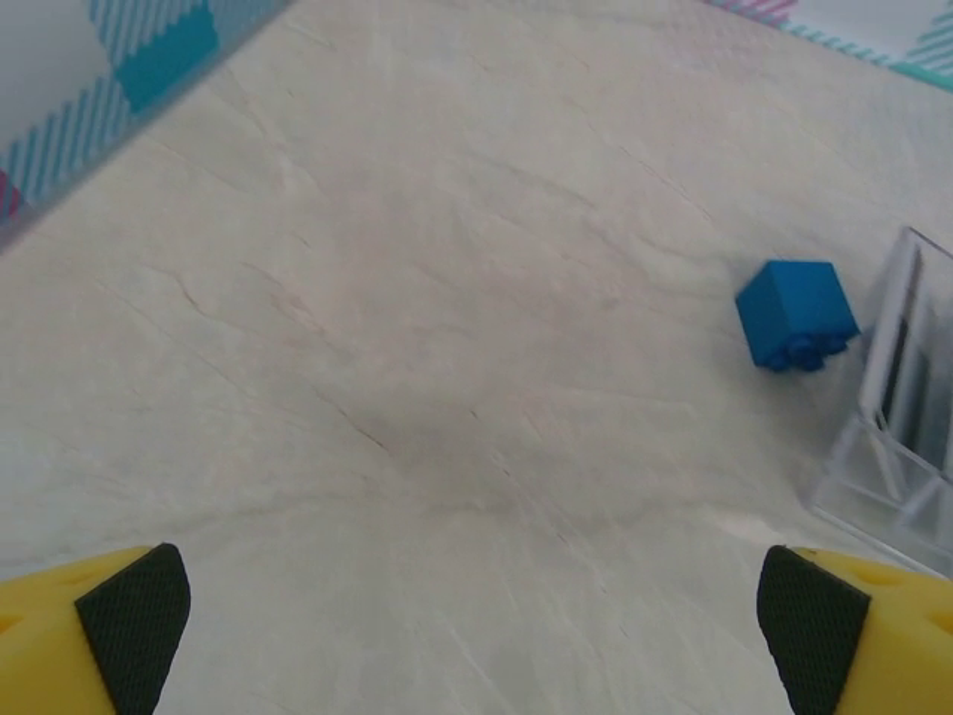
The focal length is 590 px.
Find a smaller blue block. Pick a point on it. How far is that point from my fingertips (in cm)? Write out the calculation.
Where the fingertips would meet: at (473, 580), depth ≈ 9.3 cm
Smaller blue block: at (797, 313), depth ≈ 25.0 cm
Ahead = object depth − fingertip depth = 25.0 − 9.3 = 15.7 cm
Right of the fingertips ≈ 14.1 cm
Down from the fingertips ≈ -5.5 cm
Distance = √(ahead² + right² + down²) = √(15.7² + 14.1² + (-5.5)²) = 21.8 cm
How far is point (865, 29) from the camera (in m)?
0.418
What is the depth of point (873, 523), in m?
0.239
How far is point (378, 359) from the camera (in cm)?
25.4
